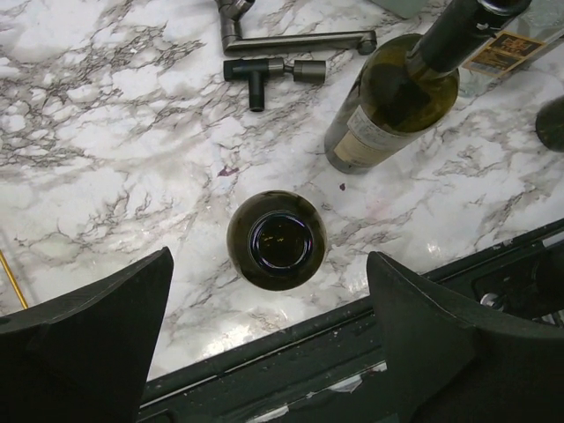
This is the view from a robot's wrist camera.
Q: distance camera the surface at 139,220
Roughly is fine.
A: I'd estimate 43 cm.
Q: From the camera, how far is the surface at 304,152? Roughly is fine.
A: 44 cm from the camera.
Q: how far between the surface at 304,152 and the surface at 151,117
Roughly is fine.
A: 20 cm or so.
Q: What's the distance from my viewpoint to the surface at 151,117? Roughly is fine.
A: Roughly 44 cm.
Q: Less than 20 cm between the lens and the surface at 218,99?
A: Nope
